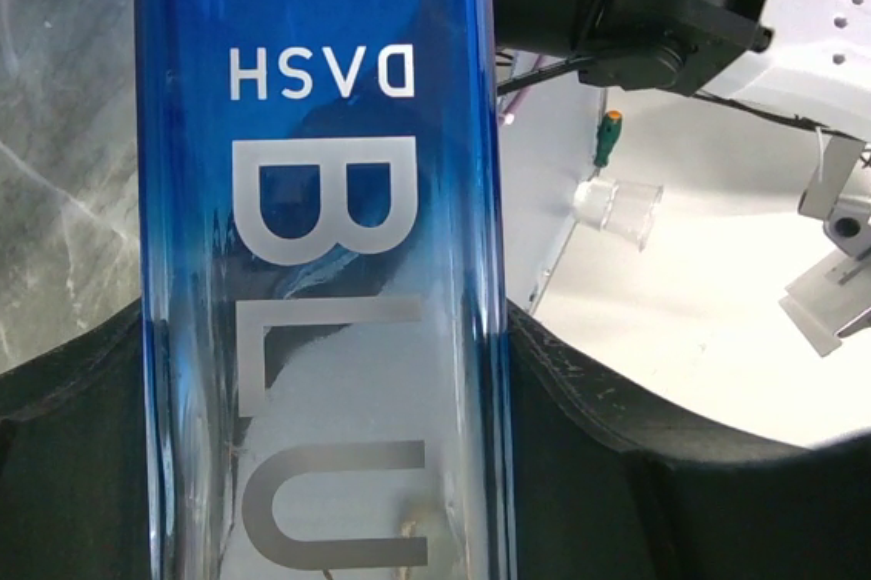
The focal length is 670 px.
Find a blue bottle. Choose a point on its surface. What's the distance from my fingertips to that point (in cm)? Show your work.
Where the fingertips would meet: at (343, 297), depth ≈ 14.9 cm
Blue bottle: at (330, 350), depth ≈ 10.3 cm
Forward = object depth - fingertip depth = 10.3 - 14.9 = -4.6 cm
Right of the fingertips ≈ 0.0 cm
Down from the fingertips ≈ 0.3 cm
Straight-line distance = √(forward² + right² + down²) = √((-4.6)² + 0.0² + 0.3²) = 4.6 cm
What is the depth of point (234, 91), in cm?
10.4
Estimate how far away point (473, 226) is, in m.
0.106
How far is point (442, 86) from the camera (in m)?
0.106
